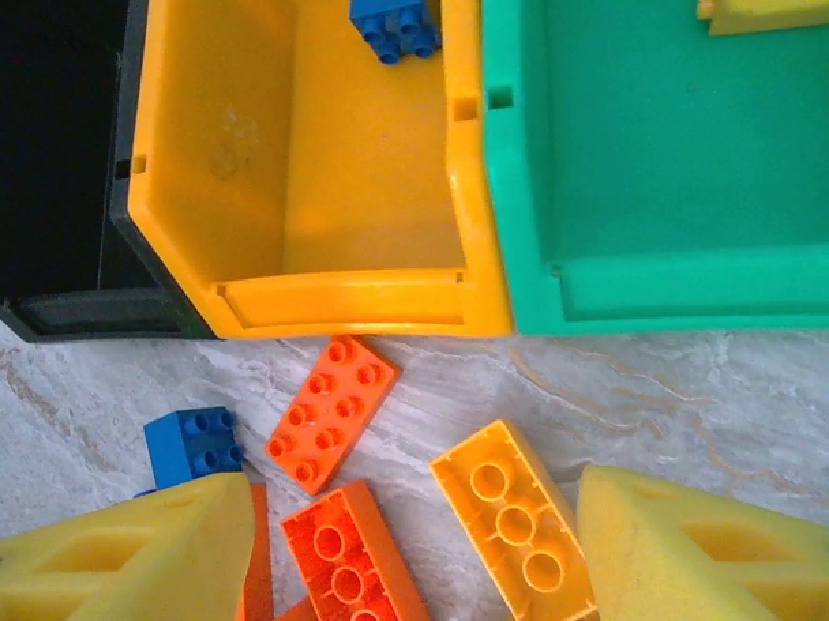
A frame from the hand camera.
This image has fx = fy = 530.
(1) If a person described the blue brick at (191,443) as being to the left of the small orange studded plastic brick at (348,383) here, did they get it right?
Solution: yes
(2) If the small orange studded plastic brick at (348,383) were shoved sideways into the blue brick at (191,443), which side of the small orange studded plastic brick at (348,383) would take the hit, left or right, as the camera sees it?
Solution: left
